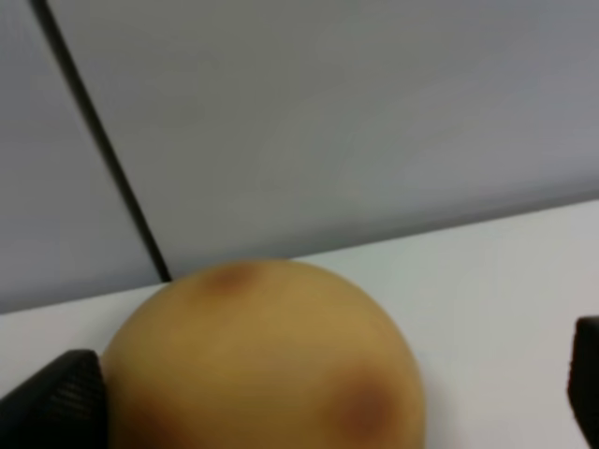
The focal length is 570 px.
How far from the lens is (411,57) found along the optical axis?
0.711 ft
